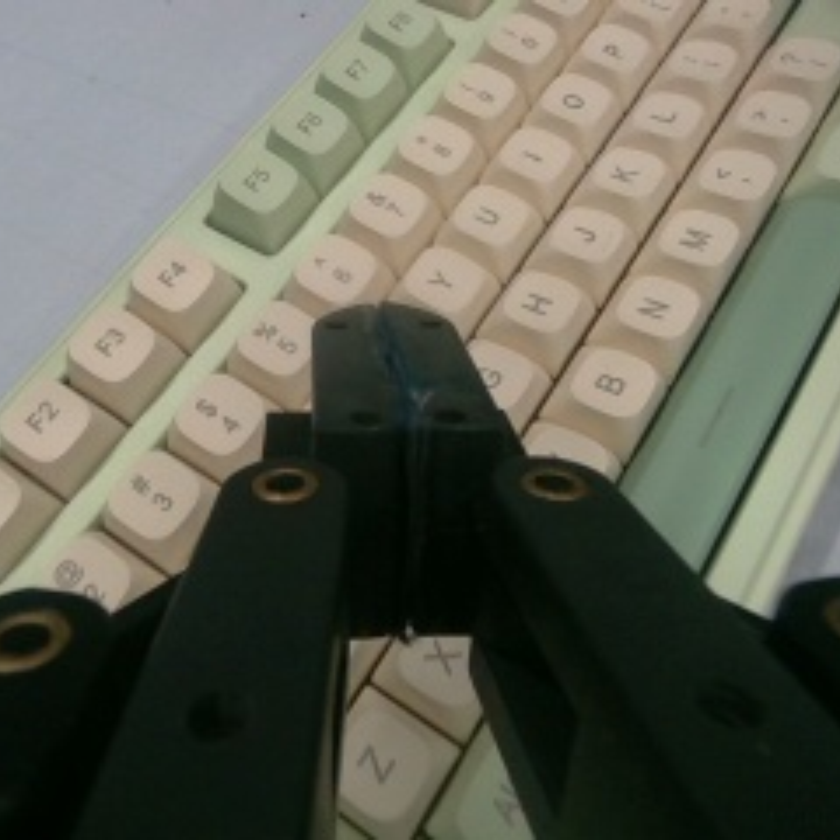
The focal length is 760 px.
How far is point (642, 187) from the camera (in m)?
0.155
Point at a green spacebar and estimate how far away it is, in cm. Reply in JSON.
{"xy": [694, 463], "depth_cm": 12.8}
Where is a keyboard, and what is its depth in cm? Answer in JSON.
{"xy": [638, 180], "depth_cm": 15.6}
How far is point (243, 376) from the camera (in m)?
0.145
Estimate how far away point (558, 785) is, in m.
0.069
